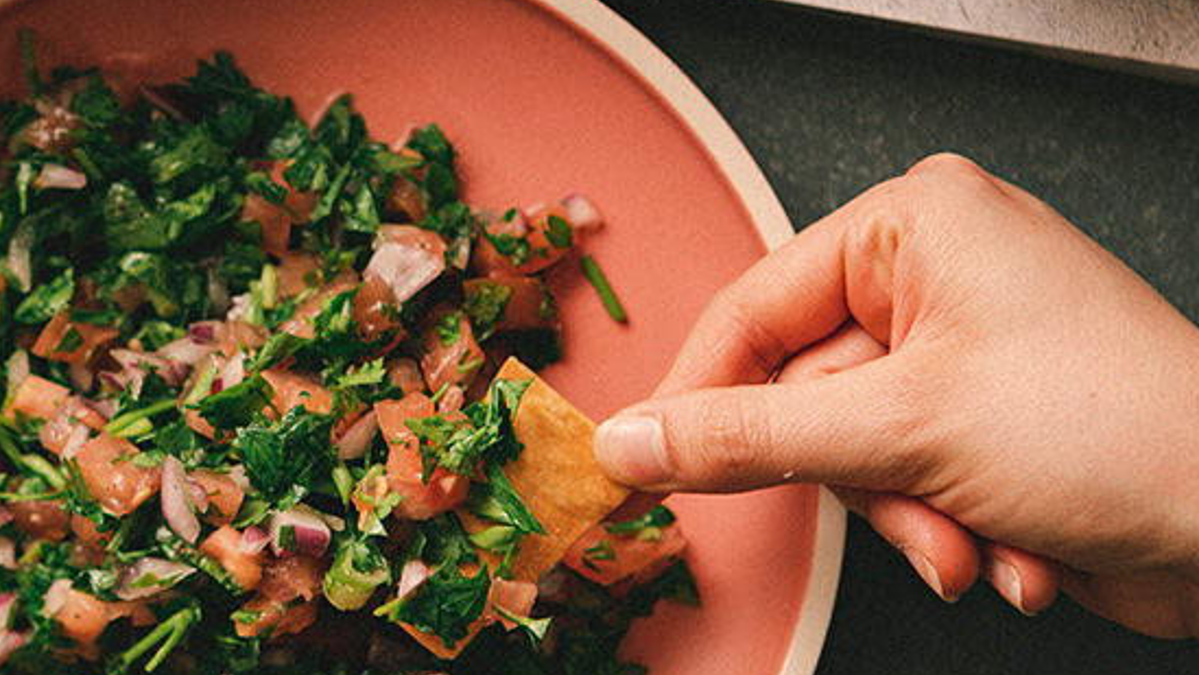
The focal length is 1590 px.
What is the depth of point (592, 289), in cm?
32.0
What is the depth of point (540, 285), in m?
0.315
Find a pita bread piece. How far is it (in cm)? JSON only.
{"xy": [542, 492], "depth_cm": 28.8}
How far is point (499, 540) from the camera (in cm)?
28.5
